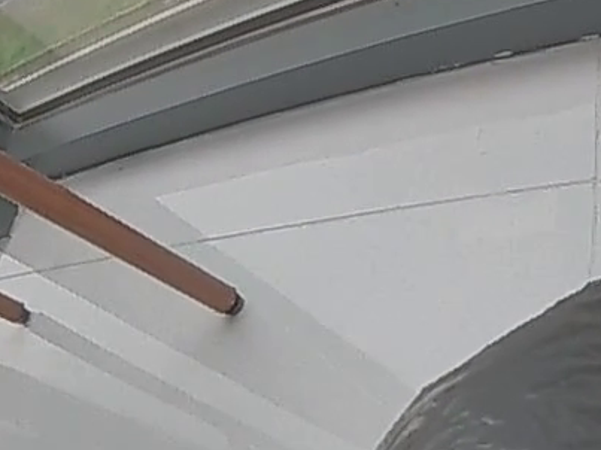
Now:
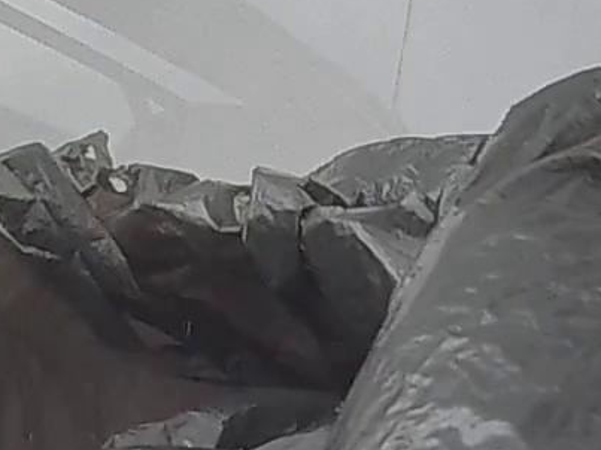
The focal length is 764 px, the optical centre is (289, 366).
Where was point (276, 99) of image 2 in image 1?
out of view
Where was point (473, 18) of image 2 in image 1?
out of view
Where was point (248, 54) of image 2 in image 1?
out of view
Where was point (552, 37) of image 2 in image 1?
out of view
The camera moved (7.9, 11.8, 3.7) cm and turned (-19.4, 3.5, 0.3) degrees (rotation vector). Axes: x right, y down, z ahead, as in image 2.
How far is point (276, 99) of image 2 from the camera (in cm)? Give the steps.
Match in image 1: out of view, so can't triangulate
Depth ≈ 47.3 cm
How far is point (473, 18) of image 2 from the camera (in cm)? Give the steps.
Match in image 1: out of view, so can't triangulate
Depth ≈ 40.4 cm
